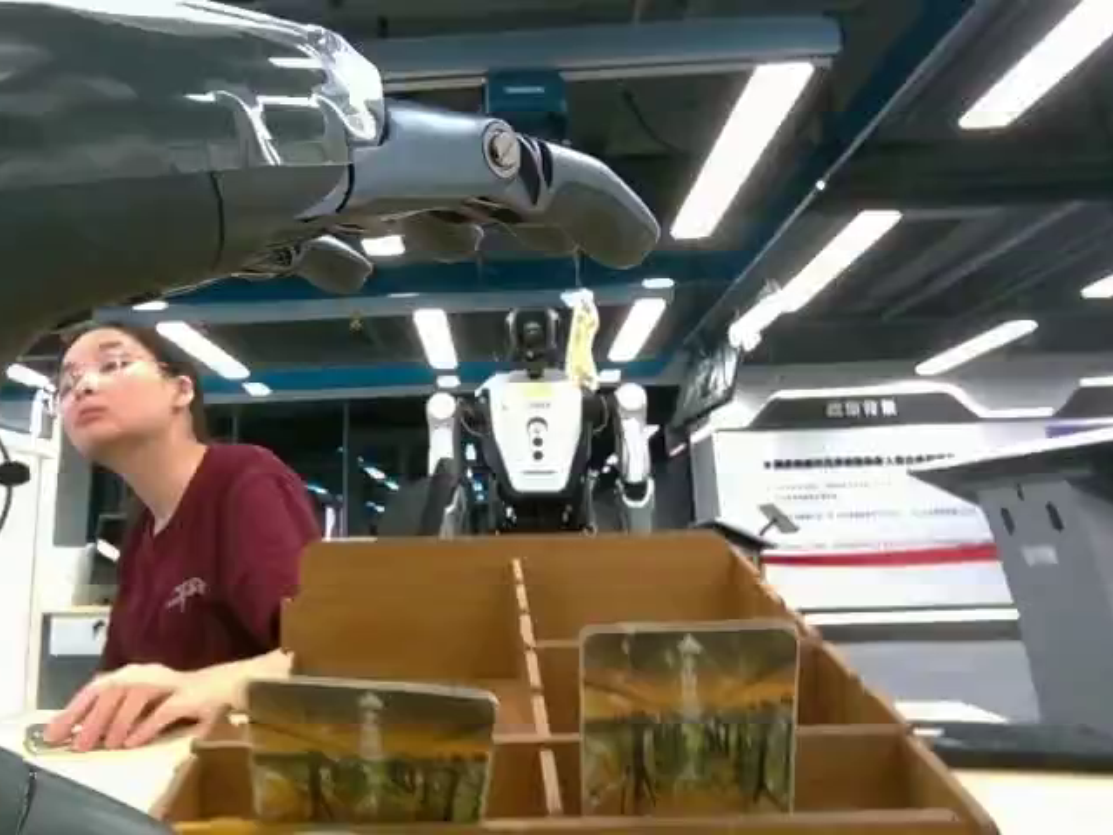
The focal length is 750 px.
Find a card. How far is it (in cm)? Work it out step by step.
Location: (684, 682)
Endpoints: (581, 718), (795, 718)
Span in pixels = 795 − 581 = 214 px
True span ≈ 4.2 cm
Distance from the camera = focal length × true span / span in pixels = 750 × 4.2 / 214 = 14.7 cm
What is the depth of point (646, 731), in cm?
14.9
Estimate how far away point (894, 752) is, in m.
0.159
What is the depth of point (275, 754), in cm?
13.5
